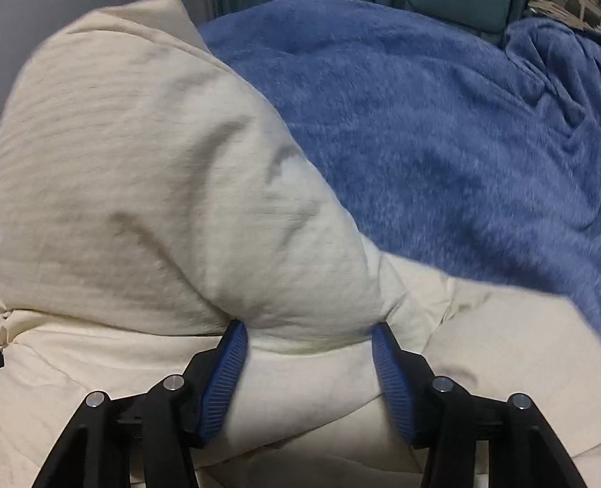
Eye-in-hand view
depth of the fuzzy blue blanket at column 471, row 136
Report lengths in cm. -> 23.2 cm.
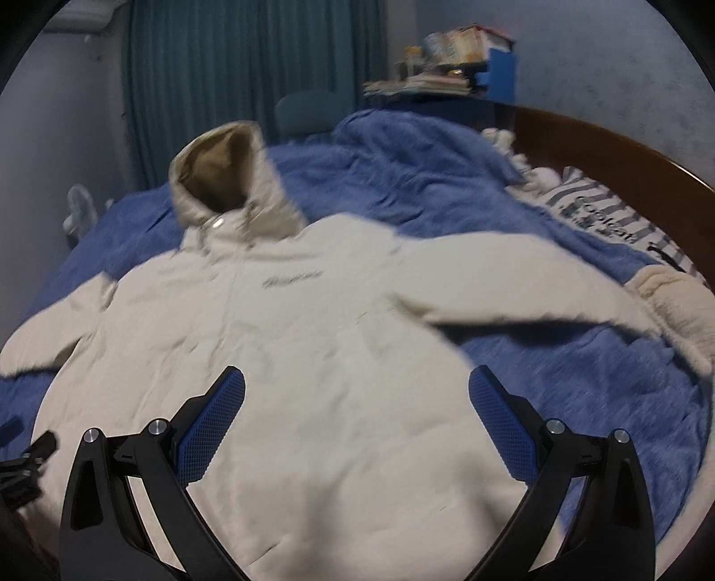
depth of the cluttered shelf at column 452, row 67
Report lengths in cm. -> 106.5 cm.
